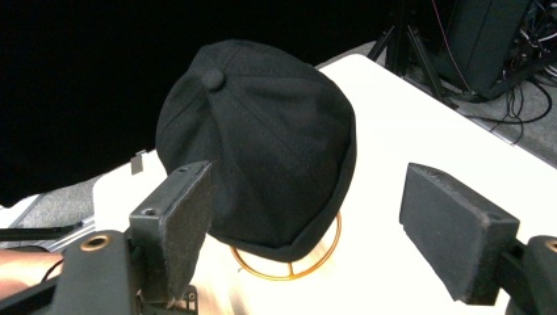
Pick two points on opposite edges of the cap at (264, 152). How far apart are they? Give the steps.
Actual span ≈ 16.2 cm
Edge pixels: (166, 101), (344, 194)
Span in pixels = √((344 - 166)² + (194 - 101)²) = 201 px
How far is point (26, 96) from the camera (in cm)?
93.6
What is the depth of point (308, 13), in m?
1.20
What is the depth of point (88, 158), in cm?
118.6
